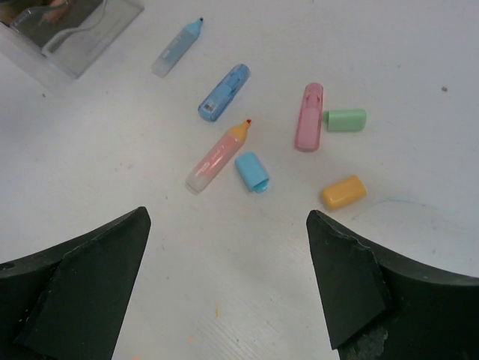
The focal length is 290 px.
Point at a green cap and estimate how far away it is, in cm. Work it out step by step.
Position in the image: (340, 120)
Opposite edges: (325, 121), (366, 119)
Apparent size = √((366 - 325)² + (121 - 119)²) = 41 px
Real size ≈ 4.2 cm
Distance = focal length × real size / apparent size = 290 × 4.2 / 41 = 29.7 cm
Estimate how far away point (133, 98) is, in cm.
39.7
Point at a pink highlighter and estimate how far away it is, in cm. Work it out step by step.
Position in the image: (307, 142)
Opposite edges: (299, 116), (321, 118)
Apparent size = √((321 - 299)² + (118 - 116)²) = 22 px
Real size ≈ 2.4 cm
Distance = focal length × real size / apparent size = 290 × 2.4 / 22 = 31.6 cm
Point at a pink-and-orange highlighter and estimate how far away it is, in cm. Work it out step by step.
Position in the image: (223, 150)
Opposite edges: (191, 187), (250, 120)
Apparent size = √((250 - 191)² + (187 - 120)²) = 89 px
Real size ≈ 10.4 cm
Distance = focal length × real size / apparent size = 290 × 10.4 / 89 = 33.9 cm
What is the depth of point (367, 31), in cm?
36.3
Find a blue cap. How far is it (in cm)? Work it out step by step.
Position in the image: (251, 170)
Opposite edges: (242, 154), (263, 191)
Apparent size = √((263 - 242)² + (191 - 154)²) = 43 px
Real size ≈ 4.7 cm
Distance = focal length × real size / apparent size = 290 × 4.7 / 43 = 31.7 cm
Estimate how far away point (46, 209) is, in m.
0.367
